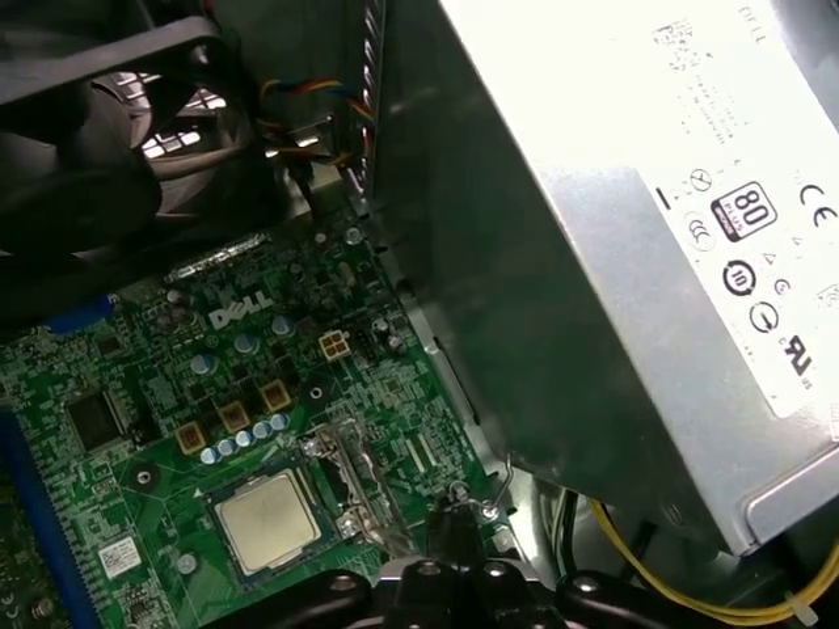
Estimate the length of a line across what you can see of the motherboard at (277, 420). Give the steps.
Real span ≈ 16.0 cm
Edge pixels: (55, 513), (428, 358)
Span in pixels = √((428 - 55)² + (513 - 358)²) = 404 px
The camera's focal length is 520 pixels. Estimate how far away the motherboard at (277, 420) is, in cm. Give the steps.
Distance = focal length · real span / span in pixels = 520 · 16.0 / 404 = 20.6 cm
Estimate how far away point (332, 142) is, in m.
0.211
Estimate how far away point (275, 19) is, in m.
0.139
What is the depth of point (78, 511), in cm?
20.2
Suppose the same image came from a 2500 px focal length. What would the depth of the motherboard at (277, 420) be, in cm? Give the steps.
Distance = focal length · real span / span in pixels = 2500 · 16.0 / 404 = 99.0 cm
